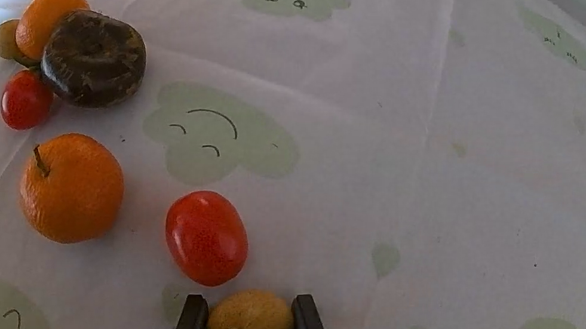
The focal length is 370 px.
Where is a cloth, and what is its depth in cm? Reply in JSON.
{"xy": [496, 193], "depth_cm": 13.3}
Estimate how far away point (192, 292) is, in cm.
12.5
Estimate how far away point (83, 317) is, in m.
0.12
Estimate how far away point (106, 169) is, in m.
0.12
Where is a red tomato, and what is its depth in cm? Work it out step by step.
Pixel: (208, 245)
Edges: (185, 196), (228, 280)
Size in pixels = sqrt((228 - 185)^2 + (280 - 196)^2) = 94 px
Actual size: about 3.0 cm
Depth = focal length * actual size / size in pixels = 370 * 3.0 / 94 = 11.8 cm
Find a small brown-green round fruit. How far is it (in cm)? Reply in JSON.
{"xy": [251, 326], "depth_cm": 10.6}
